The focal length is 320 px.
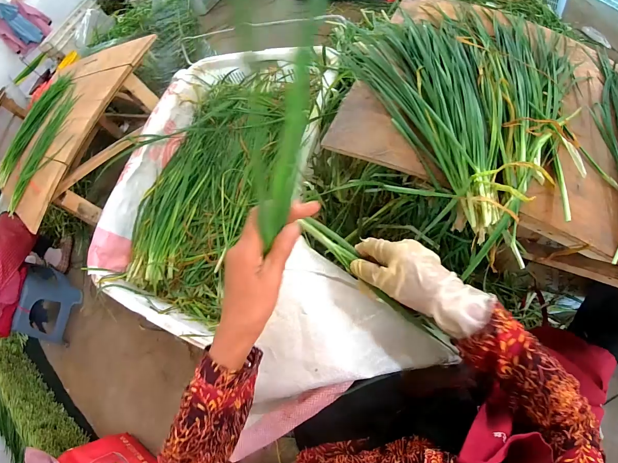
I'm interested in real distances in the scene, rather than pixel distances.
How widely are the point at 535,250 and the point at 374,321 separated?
0.266 metres

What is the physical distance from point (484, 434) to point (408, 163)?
0.329 m

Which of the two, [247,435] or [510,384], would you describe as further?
[247,435]

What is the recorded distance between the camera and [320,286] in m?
0.385

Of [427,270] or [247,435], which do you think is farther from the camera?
[247,435]

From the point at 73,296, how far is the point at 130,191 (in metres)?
0.769

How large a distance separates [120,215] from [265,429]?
593 millimetres

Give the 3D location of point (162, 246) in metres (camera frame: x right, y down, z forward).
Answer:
(-0.338, 0.033, 0.678)

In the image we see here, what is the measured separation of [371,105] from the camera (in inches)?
17.00

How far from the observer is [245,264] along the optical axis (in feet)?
0.864

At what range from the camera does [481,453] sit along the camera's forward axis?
7.37 inches

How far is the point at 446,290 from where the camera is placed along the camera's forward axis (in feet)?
0.898

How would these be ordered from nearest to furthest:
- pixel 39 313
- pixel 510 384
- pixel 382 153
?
1. pixel 510 384
2. pixel 382 153
3. pixel 39 313

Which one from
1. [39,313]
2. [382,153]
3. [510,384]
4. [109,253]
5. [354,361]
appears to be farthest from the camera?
[39,313]

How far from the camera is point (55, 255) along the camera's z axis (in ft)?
3.610

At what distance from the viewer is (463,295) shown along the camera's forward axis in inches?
10.67

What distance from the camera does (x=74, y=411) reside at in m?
0.950

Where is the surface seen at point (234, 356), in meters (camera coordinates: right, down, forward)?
(-0.066, 0.112, 0.263)

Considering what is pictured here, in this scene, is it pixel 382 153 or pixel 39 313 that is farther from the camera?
pixel 39 313

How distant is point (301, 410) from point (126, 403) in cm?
89.5

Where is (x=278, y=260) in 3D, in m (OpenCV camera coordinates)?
(-0.026, 0.025, 0.274)

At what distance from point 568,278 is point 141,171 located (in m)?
1.138

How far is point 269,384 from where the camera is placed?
0.361 m
